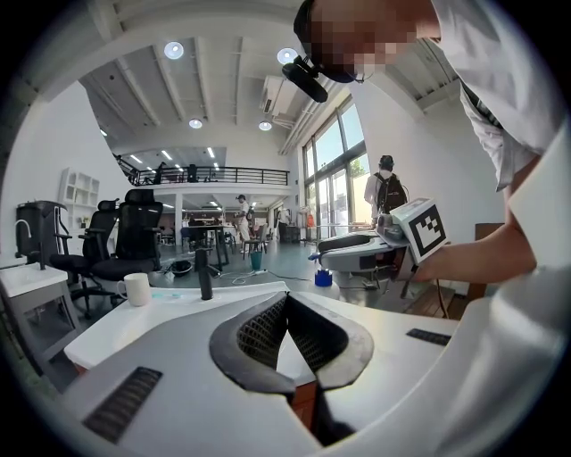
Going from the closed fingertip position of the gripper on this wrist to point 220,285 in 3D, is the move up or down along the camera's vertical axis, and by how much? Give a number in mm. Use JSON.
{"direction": "down", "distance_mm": 747}

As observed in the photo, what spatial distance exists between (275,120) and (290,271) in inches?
230.92

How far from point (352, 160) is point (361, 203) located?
1.280 m

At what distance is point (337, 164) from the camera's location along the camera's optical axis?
391.2 cm

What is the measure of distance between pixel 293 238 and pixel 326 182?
9.390ft

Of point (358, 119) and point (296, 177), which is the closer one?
point (358, 119)

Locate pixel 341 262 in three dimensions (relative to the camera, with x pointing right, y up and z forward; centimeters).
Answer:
(8.3, -5.4, 18.7)

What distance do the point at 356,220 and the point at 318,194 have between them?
80.84 inches

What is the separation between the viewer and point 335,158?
392.8 cm

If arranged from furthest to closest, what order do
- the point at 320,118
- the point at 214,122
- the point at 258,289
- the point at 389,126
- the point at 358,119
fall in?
1. the point at 214,122
2. the point at 320,118
3. the point at 358,119
4. the point at 389,126
5. the point at 258,289

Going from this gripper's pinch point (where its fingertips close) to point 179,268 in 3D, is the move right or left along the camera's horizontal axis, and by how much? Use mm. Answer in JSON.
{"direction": "left", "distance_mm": 1781}

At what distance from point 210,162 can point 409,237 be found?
7914 mm

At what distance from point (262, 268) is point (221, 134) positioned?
262.60 inches

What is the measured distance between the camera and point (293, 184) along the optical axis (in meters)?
6.389

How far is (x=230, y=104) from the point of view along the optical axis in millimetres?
4659

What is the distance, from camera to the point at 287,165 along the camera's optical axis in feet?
22.154

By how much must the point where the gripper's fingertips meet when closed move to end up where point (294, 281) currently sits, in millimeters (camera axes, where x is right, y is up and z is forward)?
(138, -758, 1772)

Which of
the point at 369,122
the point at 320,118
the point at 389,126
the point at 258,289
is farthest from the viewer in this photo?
the point at 320,118

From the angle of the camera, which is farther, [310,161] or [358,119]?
[310,161]

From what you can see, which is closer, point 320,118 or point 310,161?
point 320,118

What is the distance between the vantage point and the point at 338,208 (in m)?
4.146

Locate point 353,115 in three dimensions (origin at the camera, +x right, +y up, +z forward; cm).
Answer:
(204.0, 328.1, 307.2)

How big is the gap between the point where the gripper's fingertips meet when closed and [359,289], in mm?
1976

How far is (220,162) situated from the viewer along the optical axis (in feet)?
20.294

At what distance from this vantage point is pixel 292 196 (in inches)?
257.28

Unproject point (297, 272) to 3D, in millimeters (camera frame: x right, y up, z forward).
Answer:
(220, -811, 2265)

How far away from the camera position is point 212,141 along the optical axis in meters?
5.425
